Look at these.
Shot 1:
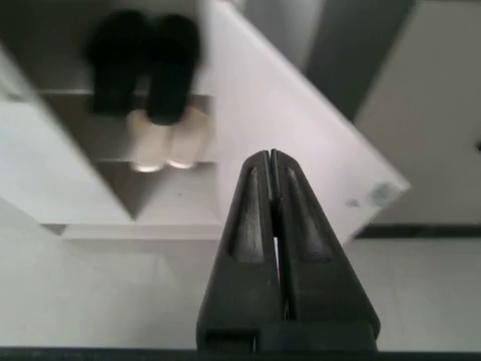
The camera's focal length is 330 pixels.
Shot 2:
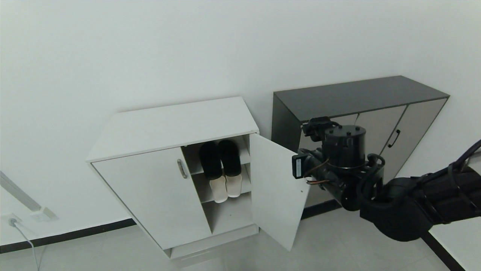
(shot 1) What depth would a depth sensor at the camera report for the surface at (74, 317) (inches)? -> 41.0 in.
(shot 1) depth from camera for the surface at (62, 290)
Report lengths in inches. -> Approximately 42.7 in.
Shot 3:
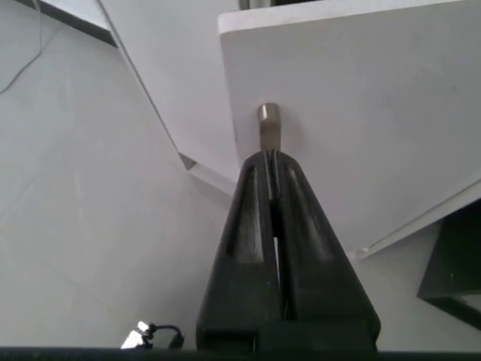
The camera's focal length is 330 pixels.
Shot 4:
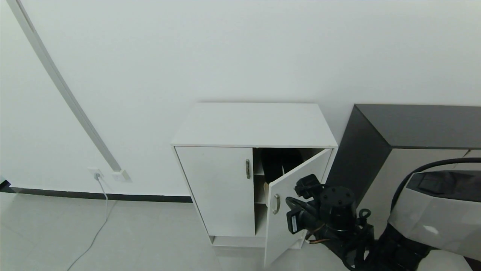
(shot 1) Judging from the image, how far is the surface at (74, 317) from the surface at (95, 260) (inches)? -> Just about 7.2 in.
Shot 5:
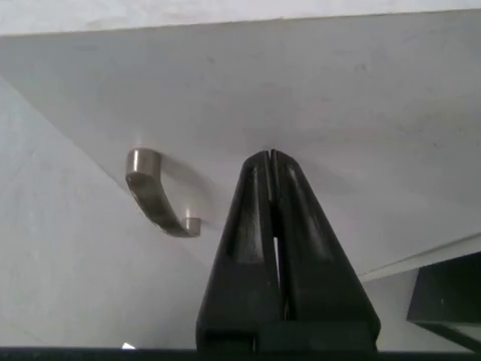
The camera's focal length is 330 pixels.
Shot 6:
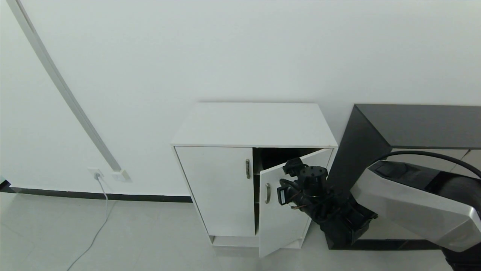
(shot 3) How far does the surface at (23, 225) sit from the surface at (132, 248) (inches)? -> The distance is about 16.0 in.
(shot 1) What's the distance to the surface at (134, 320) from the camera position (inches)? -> Maybe 40.5 in.
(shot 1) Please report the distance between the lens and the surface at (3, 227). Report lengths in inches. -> That's 47.4 in.
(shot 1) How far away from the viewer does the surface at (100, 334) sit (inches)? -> I'd estimate 39.9 in.
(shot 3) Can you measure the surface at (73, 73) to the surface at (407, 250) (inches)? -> I'd say 55.7 in.
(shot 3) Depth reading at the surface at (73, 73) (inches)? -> Estimated at 53.8 in.
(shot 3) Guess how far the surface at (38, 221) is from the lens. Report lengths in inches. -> 44.0 in from the camera.
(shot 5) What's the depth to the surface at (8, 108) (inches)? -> Looks like 50.5 in.
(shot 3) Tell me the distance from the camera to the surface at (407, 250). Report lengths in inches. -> 38.1 in or so.
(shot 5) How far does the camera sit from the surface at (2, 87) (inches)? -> About 52.3 in.
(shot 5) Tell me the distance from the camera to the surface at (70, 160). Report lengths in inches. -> Looks like 45.1 in.
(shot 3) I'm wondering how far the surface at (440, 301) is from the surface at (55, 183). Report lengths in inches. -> Somewhere around 50.3 in.
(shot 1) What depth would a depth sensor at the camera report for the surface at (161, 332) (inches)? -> Somewhere near 39.7 in.
